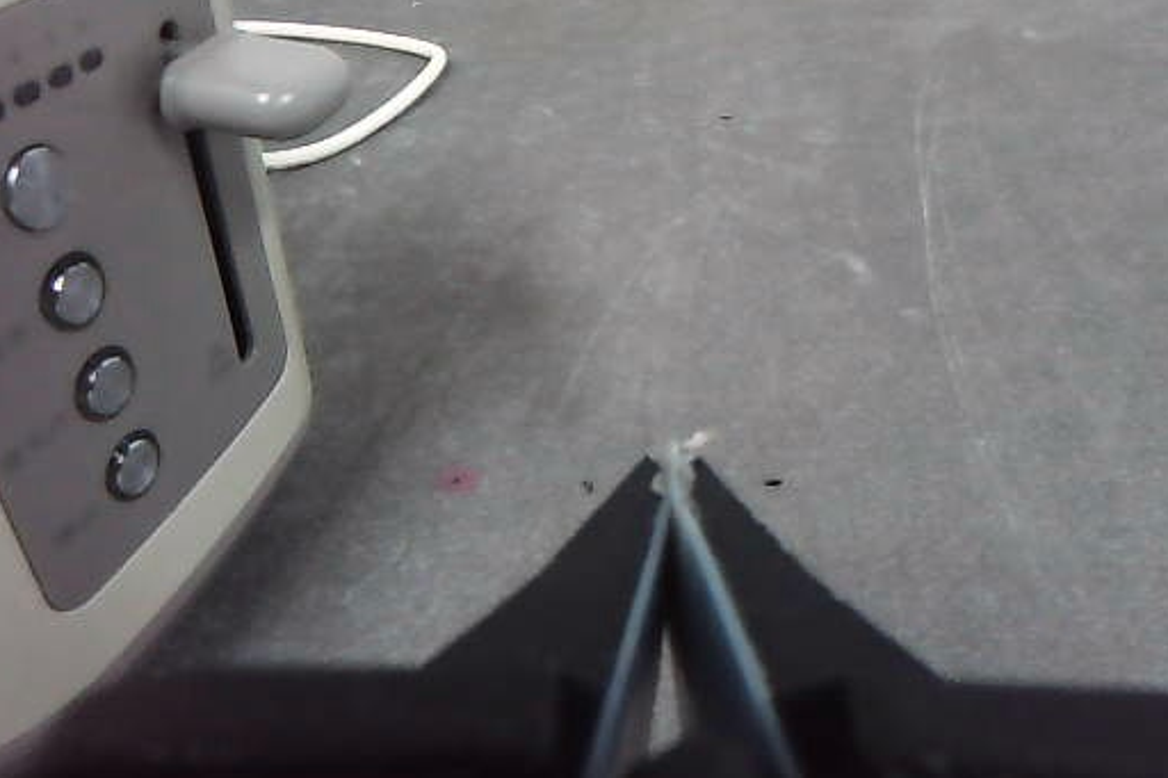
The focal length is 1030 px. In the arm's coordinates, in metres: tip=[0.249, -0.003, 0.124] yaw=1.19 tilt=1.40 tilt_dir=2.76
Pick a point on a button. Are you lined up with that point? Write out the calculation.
Button: at (74, 290)
Spot straight below the gripper: below the picture
Gap right in the picture ≈ -0.107 m
Gap up in the picture ≈ 0.052 m
Picture right, in the arm's axes = (cos(yaw), sin(yaw)) = (cos(1.19), sin(1.19)) = (0.372, 0.928)
Picture up, in the arm's axes = (-sin(yaw), cos(yaw)) = (-0.928, 0.372)
Move = gap right * picture right + gap up * picture up = -0.107 * (0.372, 0.928) + 0.052 * (-0.928, 0.372) = (-0.088, -0.080) m
Goal = tip + move = (0.249, -0.003) + (-0.088, -0.080) = (0.161, -0.083) m
Distance to move = sqrt((-0.088)^2 + (-0.080)^2) = 0.119 m
Lined up (within 0.02 m)? 0.119 >= 0.02, so no
